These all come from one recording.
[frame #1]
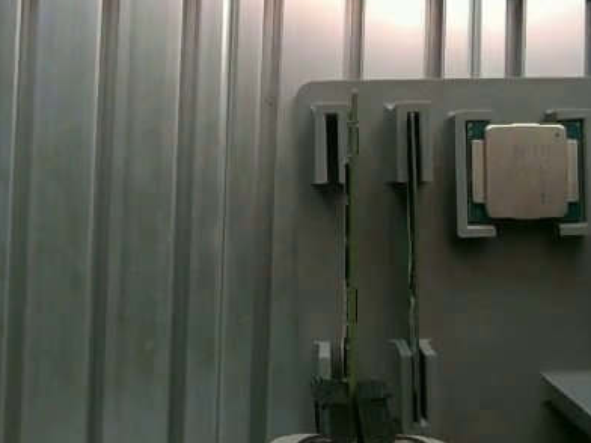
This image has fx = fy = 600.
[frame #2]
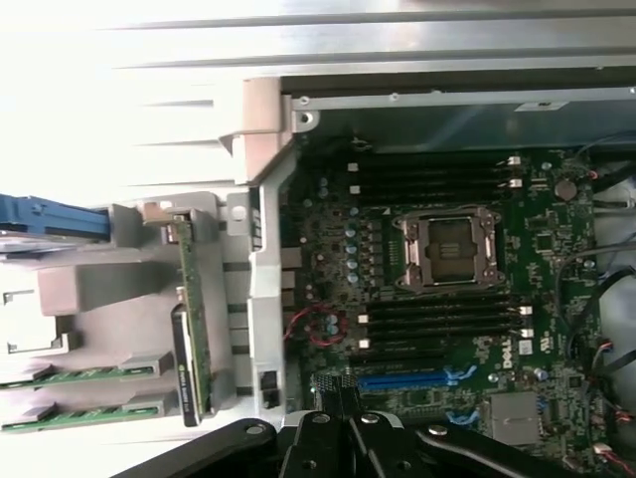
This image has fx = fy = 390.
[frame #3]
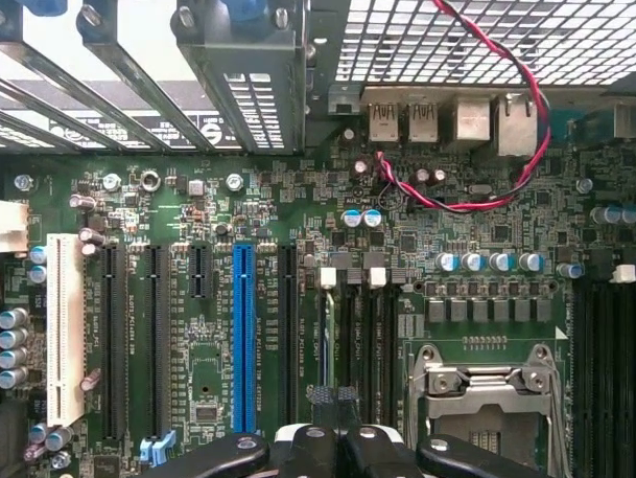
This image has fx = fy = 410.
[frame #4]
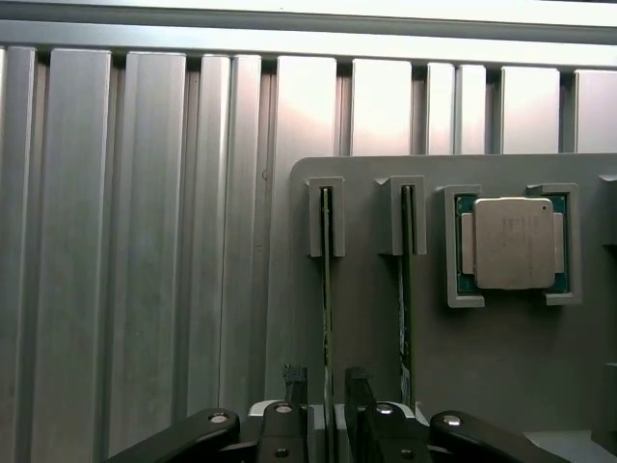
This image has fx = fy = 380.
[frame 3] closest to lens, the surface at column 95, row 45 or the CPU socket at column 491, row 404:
surface at column 95, row 45
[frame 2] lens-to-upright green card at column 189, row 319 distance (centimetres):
29.3
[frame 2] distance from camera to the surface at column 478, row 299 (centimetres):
36.0
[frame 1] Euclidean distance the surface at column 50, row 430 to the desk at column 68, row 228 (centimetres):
9.8
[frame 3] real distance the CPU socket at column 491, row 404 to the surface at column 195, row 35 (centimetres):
19.8
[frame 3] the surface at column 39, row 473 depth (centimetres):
19.1
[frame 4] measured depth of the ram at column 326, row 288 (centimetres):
16.7
